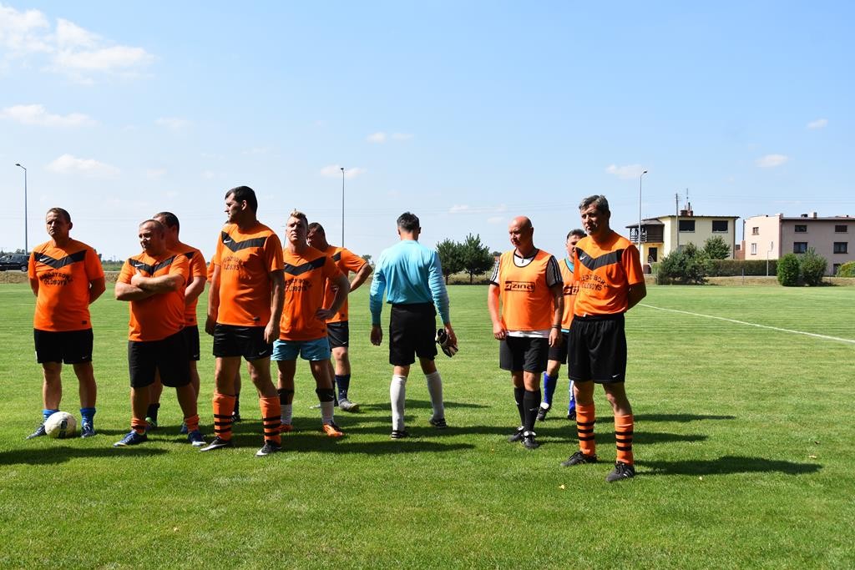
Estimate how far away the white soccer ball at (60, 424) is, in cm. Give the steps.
Edges: (44, 424), (77, 424)
Actual span: about 31.8 cm
Span in the image = 77 - 44 = 33 px
Focal length: about 700 px
Depth = focal length * actual span / span in the image = 700 * 31.8 / 33 = 674.5 cm
